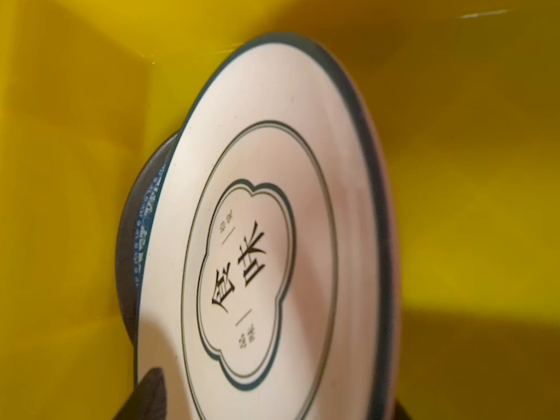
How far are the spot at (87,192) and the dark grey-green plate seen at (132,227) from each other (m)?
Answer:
0.030
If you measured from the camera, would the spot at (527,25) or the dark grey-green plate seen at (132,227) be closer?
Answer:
spot at (527,25)
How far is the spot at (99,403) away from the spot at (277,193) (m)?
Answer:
0.169
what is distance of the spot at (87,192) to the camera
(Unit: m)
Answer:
0.196
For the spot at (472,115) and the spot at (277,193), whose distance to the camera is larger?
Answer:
spot at (472,115)
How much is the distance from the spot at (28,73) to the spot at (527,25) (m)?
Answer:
0.233
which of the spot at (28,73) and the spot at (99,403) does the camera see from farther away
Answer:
spot at (99,403)
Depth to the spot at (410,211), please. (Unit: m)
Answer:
0.187
